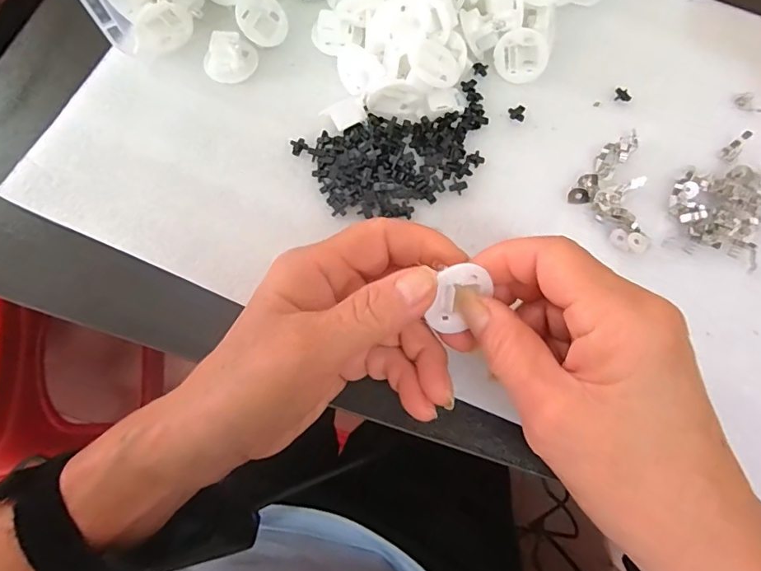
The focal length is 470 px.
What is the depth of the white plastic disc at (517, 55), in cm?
30.0
